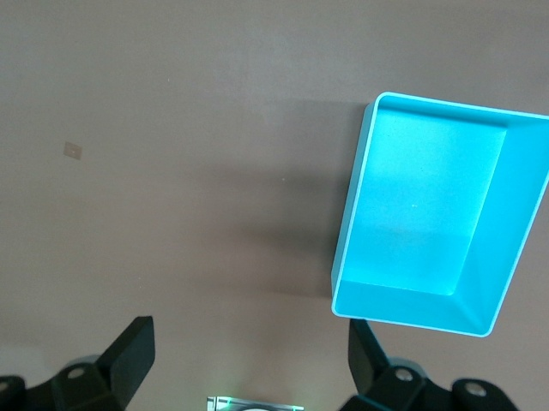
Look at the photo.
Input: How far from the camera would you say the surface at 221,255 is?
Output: 58.5 centimeters
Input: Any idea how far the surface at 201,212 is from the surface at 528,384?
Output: 69.4 centimeters
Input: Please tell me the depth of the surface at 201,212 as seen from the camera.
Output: 56.5 centimeters
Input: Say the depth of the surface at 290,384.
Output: 65.3 centimeters
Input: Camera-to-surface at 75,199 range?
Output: 57.0 centimeters
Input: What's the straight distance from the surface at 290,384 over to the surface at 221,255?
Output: 30.0 centimeters
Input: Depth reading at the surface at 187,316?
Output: 62.1 centimeters
